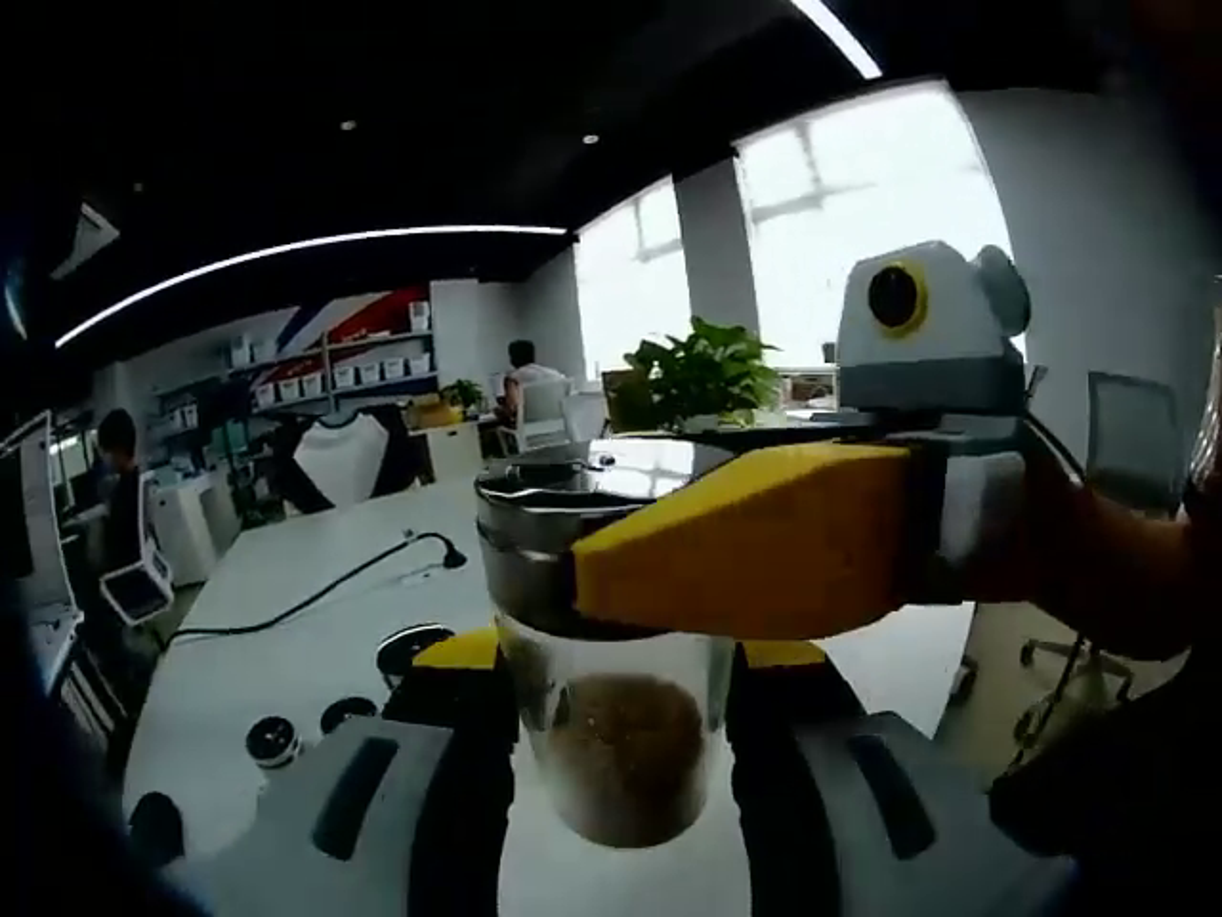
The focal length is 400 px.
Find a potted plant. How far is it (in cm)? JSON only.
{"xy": [697, 383], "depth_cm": 91.4}
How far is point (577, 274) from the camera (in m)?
4.245
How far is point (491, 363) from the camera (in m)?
5.077
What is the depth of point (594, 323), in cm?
417.8
